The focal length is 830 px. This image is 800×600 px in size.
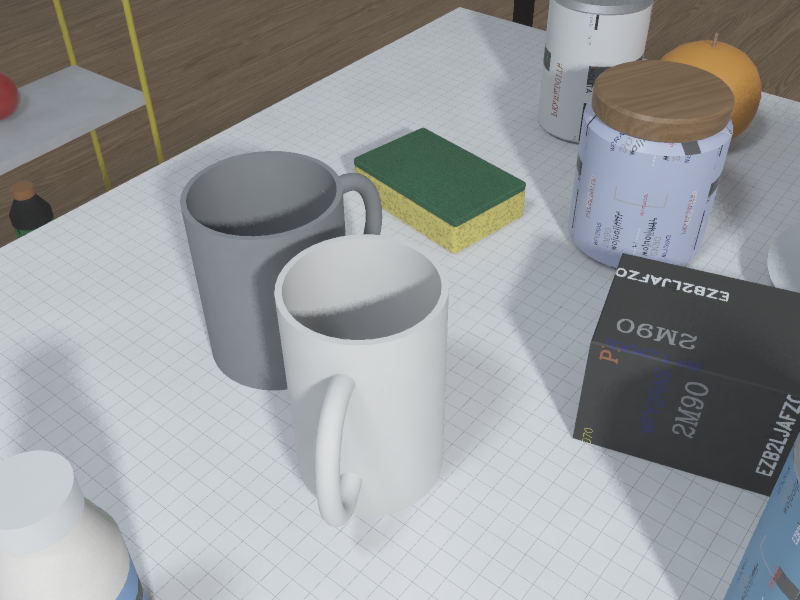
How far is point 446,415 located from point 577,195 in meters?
0.18

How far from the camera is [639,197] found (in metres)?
0.49

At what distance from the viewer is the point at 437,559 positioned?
37.6 centimetres

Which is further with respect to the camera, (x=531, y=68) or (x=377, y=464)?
(x=531, y=68)

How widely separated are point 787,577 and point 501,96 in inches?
20.39

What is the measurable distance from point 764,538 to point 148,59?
9.664 feet

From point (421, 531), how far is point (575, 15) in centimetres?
38.7

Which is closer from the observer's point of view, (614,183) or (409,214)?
(614,183)

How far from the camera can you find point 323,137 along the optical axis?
2.189 feet

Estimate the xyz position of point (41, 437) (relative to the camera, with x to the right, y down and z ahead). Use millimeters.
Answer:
(-186, 71, 433)

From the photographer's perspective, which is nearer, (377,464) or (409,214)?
(377,464)

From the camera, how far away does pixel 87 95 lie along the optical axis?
1170 millimetres

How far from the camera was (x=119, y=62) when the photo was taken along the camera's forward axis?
2.89m

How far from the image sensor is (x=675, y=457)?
407 mm

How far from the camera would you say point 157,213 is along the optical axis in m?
0.59

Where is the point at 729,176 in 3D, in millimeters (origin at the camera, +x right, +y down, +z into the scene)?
(244, -91, 617)

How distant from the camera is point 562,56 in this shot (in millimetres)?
615
